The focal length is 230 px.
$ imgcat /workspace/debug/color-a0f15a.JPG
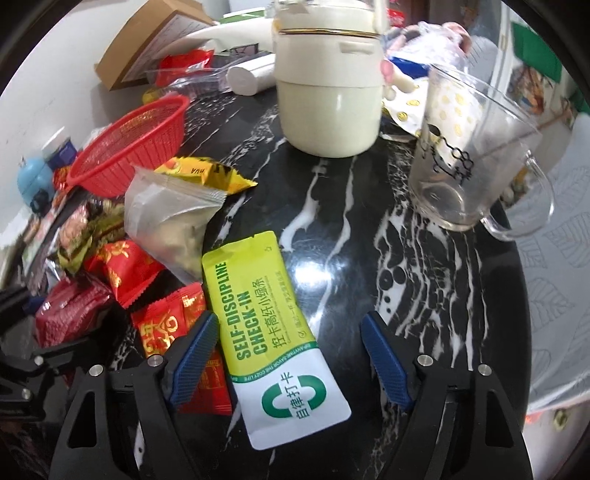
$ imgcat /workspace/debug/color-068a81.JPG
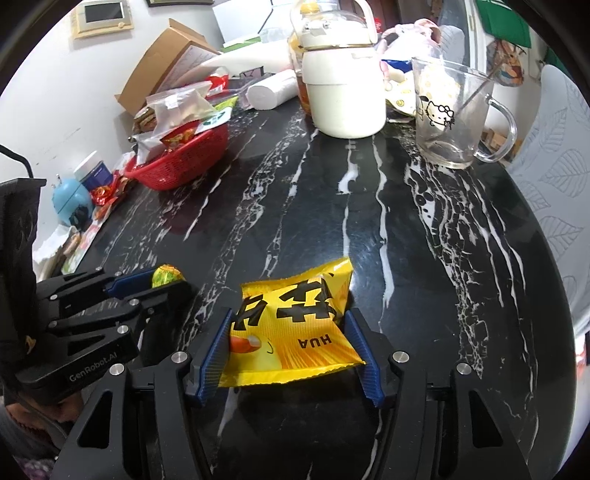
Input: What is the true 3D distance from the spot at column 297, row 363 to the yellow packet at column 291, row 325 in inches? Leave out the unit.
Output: 0.7
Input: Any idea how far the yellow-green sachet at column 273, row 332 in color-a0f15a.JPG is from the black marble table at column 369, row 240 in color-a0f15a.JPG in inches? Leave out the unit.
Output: 3.5
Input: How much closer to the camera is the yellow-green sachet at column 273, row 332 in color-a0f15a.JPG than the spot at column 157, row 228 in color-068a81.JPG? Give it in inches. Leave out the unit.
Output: 4.8
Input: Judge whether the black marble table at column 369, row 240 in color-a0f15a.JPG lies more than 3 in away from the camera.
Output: yes
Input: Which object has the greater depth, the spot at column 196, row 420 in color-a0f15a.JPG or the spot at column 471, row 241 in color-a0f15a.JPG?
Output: spot at column 471, row 241 in color-a0f15a.JPG
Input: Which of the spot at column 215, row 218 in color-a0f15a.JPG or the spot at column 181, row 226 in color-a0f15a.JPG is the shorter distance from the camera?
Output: spot at column 181, row 226 in color-a0f15a.JPG
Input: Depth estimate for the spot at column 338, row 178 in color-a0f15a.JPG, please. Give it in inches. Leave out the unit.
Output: 7.3
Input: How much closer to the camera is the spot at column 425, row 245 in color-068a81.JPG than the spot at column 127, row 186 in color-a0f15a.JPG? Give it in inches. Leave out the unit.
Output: 1.7
